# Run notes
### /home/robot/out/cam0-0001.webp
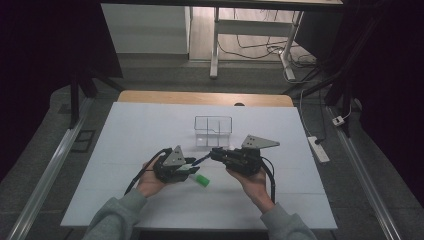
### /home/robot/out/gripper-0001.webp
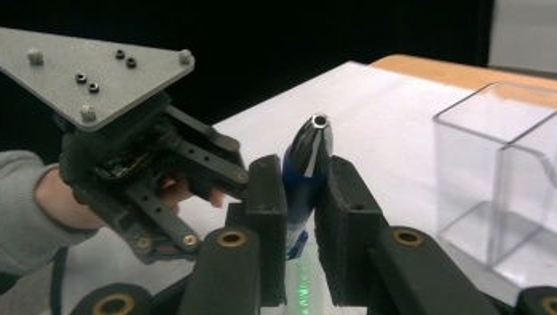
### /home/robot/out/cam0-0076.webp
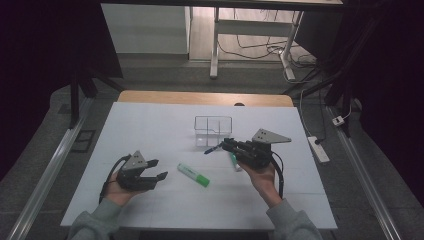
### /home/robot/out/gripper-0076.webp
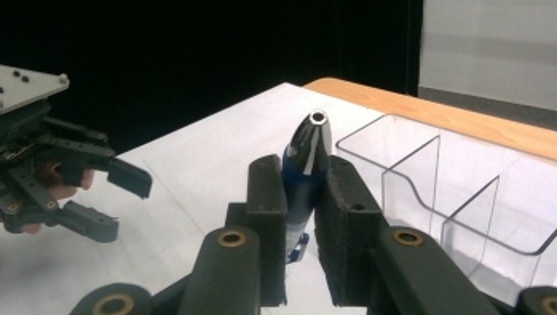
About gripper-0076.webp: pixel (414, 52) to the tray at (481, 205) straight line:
179.8 cm
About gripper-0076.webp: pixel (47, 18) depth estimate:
83.6 cm
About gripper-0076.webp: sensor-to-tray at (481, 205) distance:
21.6 cm
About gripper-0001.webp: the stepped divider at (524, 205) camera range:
18.4 cm
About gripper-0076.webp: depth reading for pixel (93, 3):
89.0 cm
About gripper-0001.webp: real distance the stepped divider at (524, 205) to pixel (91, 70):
22.7 cm
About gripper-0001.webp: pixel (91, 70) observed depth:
16.1 cm
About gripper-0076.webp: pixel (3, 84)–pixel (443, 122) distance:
48.2 cm
